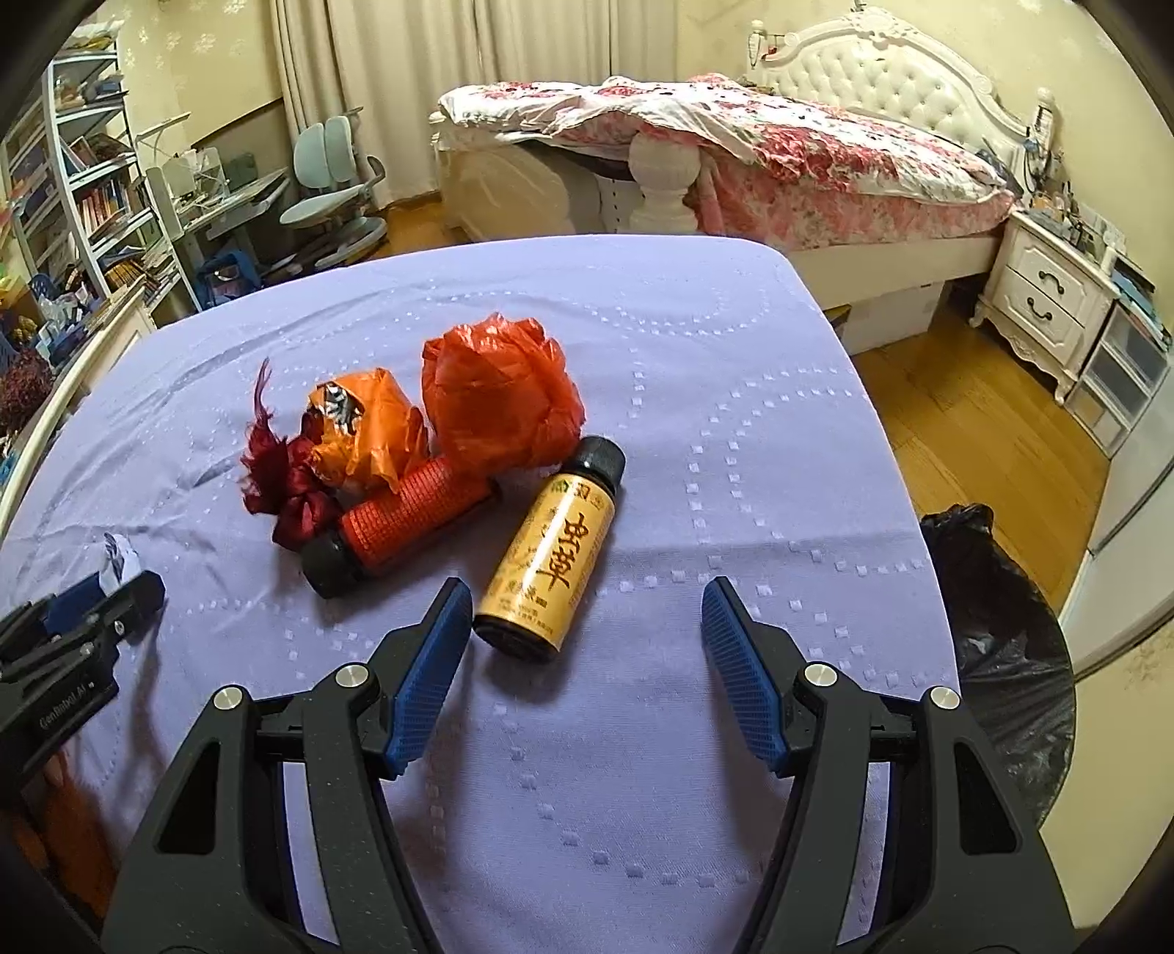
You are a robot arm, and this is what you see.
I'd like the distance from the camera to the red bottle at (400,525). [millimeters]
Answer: 130 mm
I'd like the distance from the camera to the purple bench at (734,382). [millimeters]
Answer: 184 mm
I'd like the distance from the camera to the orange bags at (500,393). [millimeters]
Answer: 118 mm
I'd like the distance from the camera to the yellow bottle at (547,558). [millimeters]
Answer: 112 mm
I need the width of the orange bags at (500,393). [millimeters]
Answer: 41 mm
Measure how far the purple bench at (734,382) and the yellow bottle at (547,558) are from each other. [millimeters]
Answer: 119 mm
